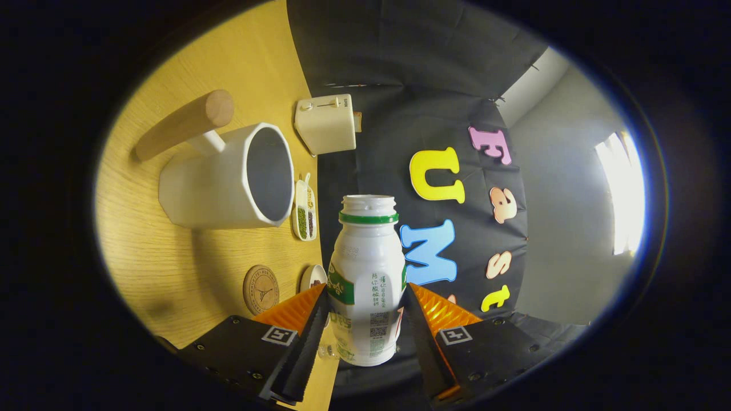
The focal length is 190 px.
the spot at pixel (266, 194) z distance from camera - 0.15 metres
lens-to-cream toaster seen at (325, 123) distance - 0.42 metres
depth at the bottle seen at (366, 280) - 0.11 metres
